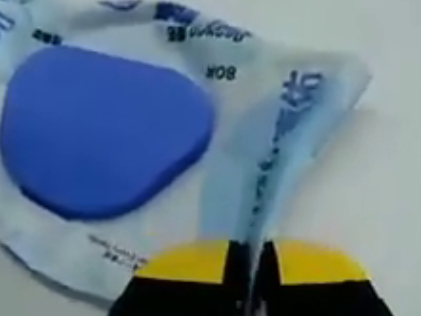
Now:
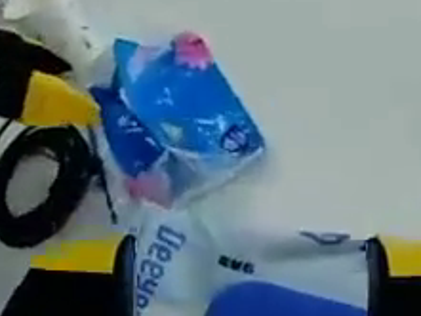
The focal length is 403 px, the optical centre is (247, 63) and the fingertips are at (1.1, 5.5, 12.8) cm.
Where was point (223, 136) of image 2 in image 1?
out of view
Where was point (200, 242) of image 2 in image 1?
[24, 22]
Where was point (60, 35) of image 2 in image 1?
out of view
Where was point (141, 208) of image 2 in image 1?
out of view
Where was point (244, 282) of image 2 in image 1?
[48, 49]
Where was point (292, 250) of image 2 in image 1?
[93, 20]
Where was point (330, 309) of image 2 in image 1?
[125, 68]
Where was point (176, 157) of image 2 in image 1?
out of view
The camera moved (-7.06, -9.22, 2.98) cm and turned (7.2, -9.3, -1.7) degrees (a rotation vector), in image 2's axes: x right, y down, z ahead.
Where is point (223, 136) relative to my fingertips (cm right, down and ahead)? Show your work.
Match in image 1: out of view, so can't triangulate
Depth ≈ 24.5 cm
Right of the camera = (x − centre x) × depth / focal length = (223 − 247) × 24.5 / 403 = -1.5 cm
Down from the camera = (y − centre y) × depth / focal length = (136 − 63) × 24.5 / 403 = 4.4 cm
Offset = (right, down, depth) − fingertips = (-1.5, 4.4, 24.5) − (1.1, 5.5, 12.8) = (-2.6, -1.1, 11.7) cm
Between the fingers? no
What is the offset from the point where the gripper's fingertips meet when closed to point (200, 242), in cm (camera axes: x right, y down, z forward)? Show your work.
Match in image 1: (24, 22)
Lens distortion: too large to triangulate
Depth ≈ 19.1 cm
Right of the camera ≈ -2.4 cm
Down from the camera ≈ 9.2 cm
Offset = (right, down, depth) − fingertips = (-2.4, 9.2, 19.1) − (1.1, 5.5, 12.8) = (-3.5, 3.7, 6.3) cm
Between the fingers? no
